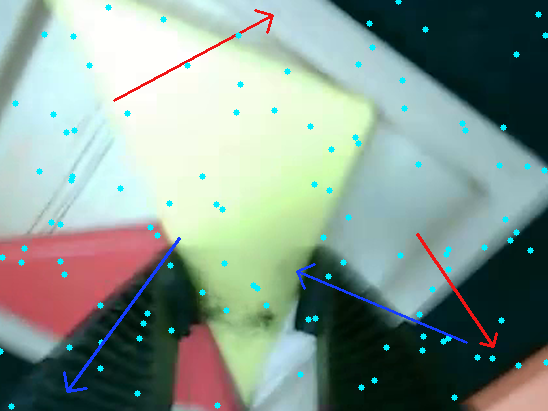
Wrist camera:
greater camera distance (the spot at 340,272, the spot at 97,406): the spot at 340,272
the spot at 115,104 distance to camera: 13.1cm
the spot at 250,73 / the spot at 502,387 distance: 11.7cm
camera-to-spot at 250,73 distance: 12.6cm
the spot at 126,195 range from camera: 14.7cm
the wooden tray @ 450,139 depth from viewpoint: 13.1cm
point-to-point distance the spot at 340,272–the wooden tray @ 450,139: 4.0cm
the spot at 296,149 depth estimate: 13.4cm
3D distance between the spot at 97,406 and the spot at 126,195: 6.8cm
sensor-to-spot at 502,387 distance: 17.2cm
